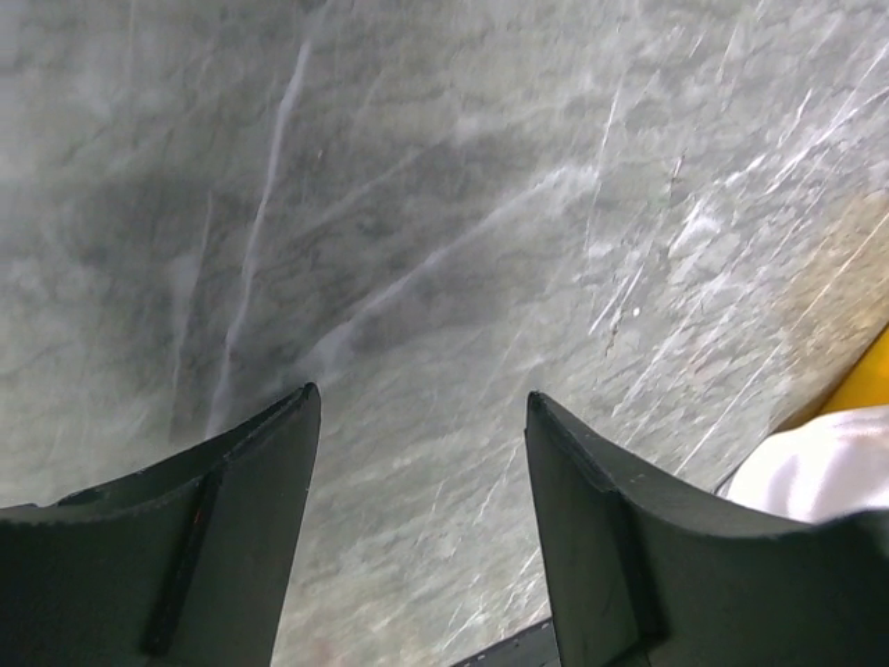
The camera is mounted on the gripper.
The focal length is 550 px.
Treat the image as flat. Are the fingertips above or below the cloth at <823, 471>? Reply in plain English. The fingertips appear above the cloth at <823, 471> in the image.
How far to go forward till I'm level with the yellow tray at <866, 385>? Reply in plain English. About 132 millimeters.
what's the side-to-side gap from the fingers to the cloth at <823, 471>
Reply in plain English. About 265 millimeters to the right.
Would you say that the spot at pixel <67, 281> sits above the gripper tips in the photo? Yes.
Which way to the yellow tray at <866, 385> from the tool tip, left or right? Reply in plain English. Easy: right.
